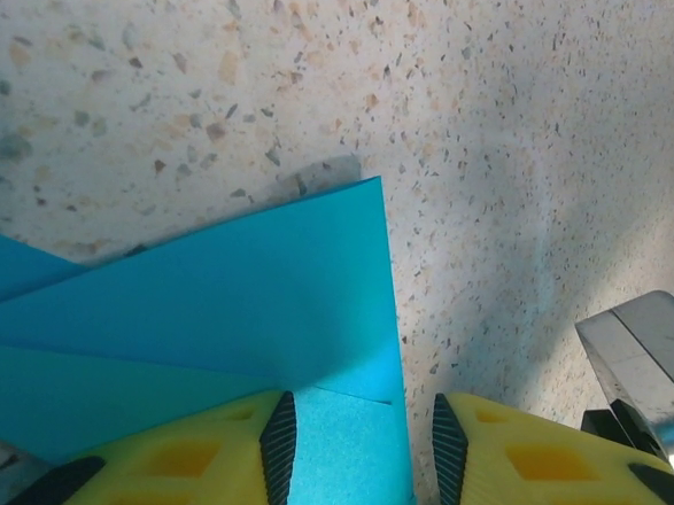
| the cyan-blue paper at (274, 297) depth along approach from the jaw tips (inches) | 0.3 |
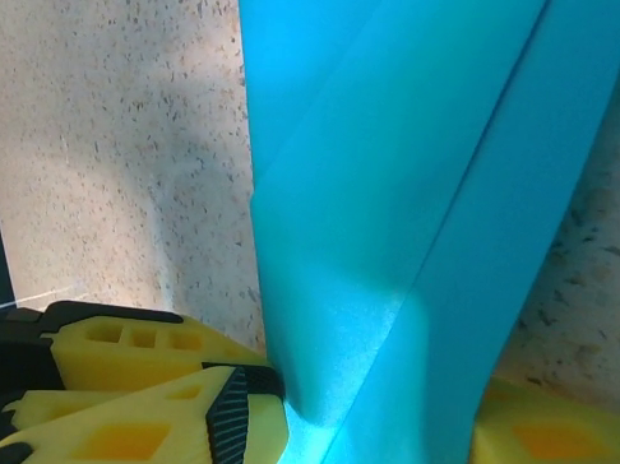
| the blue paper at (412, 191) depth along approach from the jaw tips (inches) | 0.5 |
